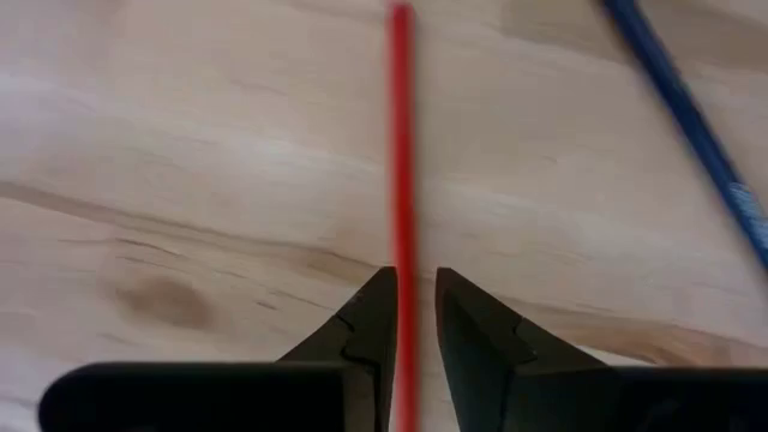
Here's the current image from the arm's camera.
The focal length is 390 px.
Prompt: Moving from the dark blue pencil at pixel (636, 30) to the thin red pencil at pixel (406, 412), does the horizontal pixel coordinate increase?
Response: no

Prompt: From the camera's view, is it untrue that the dark blue pencil at pixel (636, 30) is not to the left of the thin red pencil at pixel (406, 412)?
Response: no

